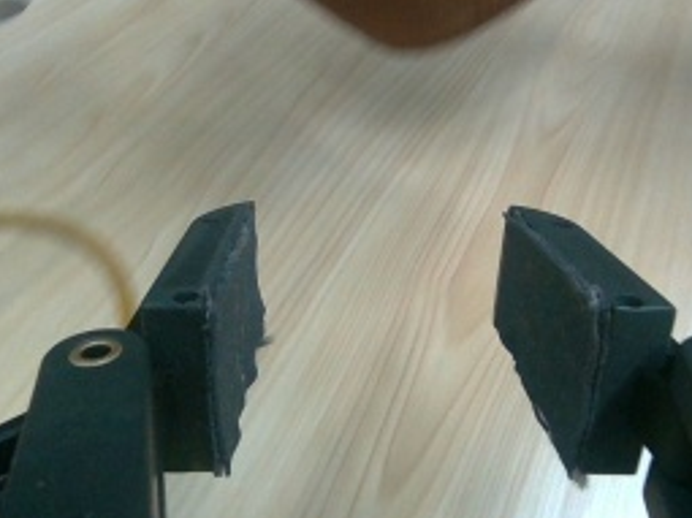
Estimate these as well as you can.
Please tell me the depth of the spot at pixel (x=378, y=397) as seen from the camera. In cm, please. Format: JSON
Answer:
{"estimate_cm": 20.0}
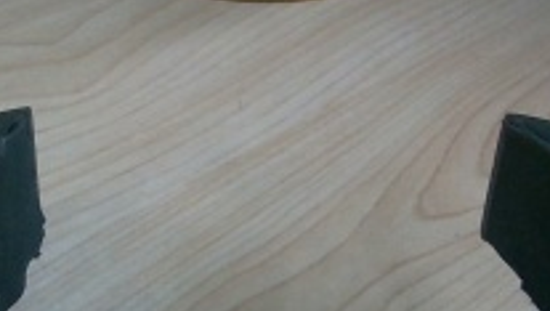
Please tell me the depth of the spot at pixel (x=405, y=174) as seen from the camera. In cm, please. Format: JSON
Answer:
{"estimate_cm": 17.8}
